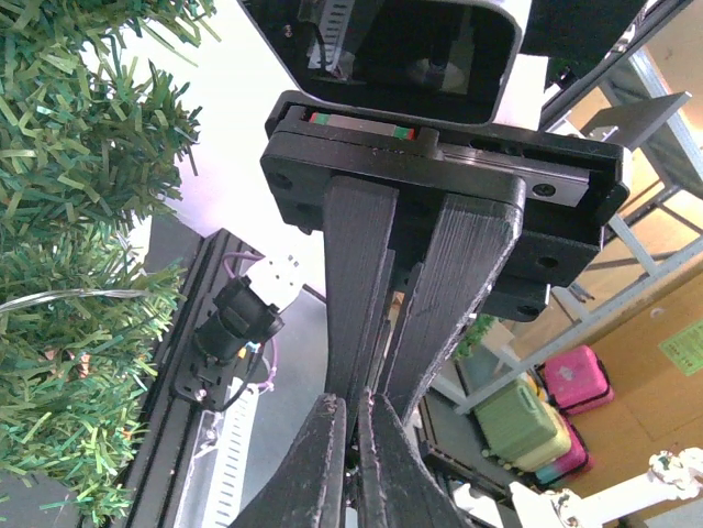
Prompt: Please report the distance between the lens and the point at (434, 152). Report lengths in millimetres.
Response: Approx. 113 mm

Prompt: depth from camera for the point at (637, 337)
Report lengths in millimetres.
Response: Approx. 2976 mm

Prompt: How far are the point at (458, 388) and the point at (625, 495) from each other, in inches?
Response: Approx. 79.8 in

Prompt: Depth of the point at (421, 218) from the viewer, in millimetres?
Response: Approx. 120 mm

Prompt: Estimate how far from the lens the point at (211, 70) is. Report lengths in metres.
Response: Approx. 0.702 m

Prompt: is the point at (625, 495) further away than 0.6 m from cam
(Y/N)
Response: Y

